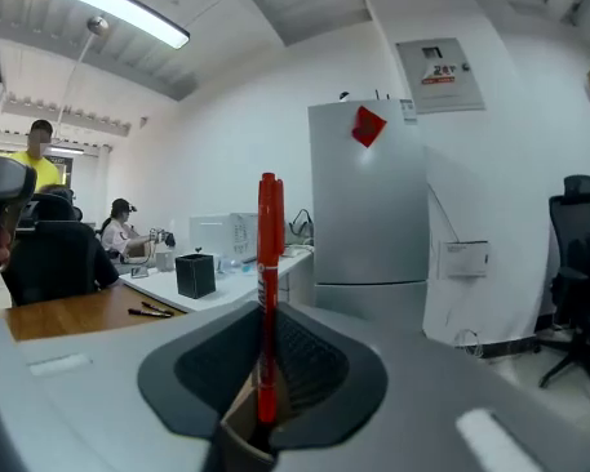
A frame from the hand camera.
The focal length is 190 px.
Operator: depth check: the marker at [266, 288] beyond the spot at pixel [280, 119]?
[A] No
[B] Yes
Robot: A
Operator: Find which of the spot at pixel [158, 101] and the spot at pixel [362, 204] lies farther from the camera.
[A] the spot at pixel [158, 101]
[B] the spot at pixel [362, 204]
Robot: A
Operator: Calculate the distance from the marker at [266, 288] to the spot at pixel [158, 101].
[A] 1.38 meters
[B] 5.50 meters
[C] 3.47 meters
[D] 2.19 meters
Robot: C
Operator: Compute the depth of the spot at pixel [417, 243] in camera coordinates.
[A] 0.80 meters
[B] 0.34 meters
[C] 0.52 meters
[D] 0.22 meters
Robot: A
